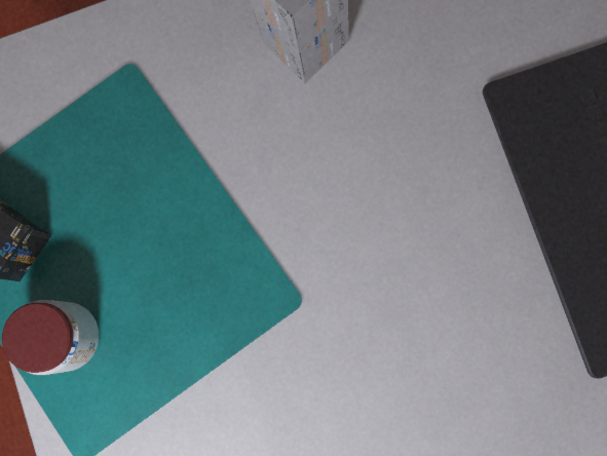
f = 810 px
the jar near (x=49, y=337) / the surface at (x=578, y=79) distance: 65.5 cm
the surface at (x=212, y=344) to the surface at (x=206, y=235) straight line: 12.7 cm
measured depth of the surface at (x=578, y=79): 93.4 cm
the jar near (x=49, y=337) z-depth: 84.7 cm
viewer distance to the surface at (x=212, y=344): 93.1 cm
the surface at (x=566, y=72) z distance from camera: 93.6 cm
camera depth of the surface at (x=206, y=235): 94.8 cm
